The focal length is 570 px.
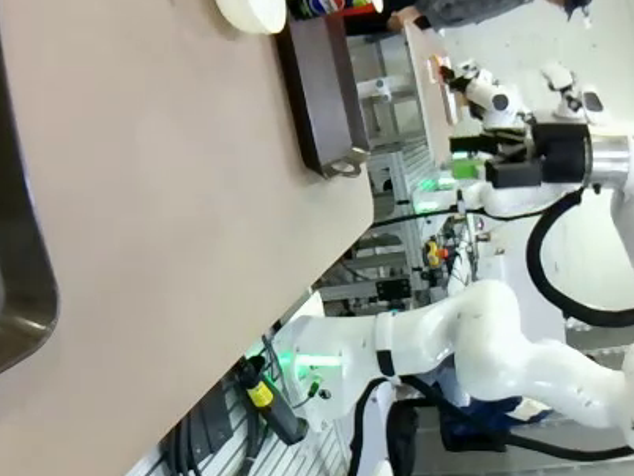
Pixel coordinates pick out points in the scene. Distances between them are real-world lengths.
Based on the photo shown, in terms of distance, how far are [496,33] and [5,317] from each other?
4330 millimetres

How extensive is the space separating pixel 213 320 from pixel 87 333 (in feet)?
0.589

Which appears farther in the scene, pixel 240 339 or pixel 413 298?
pixel 413 298

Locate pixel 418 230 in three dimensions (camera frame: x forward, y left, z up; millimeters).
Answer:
(2899, -520, 41)

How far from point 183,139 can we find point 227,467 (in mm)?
527

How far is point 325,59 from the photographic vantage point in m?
0.922

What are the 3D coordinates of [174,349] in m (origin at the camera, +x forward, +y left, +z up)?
(0.483, 0.125, -0.096)

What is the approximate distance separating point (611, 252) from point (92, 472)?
4.168 meters

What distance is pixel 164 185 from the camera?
1.643 ft

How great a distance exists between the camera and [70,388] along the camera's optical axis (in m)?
0.361

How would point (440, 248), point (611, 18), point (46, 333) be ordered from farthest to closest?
point (611, 18) → point (440, 248) → point (46, 333)

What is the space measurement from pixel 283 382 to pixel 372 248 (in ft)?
6.929

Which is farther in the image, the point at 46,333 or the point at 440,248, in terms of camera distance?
the point at 440,248

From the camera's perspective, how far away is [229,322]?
0.579 meters

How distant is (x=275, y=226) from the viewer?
0.716 meters

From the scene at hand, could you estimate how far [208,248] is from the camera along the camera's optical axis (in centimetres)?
56.2

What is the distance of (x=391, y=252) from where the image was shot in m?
3.038

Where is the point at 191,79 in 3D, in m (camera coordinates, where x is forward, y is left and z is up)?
(0.565, 0.127, 0.165)

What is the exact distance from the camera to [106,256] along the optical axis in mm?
415

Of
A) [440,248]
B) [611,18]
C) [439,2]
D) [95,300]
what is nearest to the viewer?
[95,300]

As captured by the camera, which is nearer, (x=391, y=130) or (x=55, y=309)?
(x=55, y=309)

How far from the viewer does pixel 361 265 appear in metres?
3.079

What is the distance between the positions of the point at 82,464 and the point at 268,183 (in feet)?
1.459
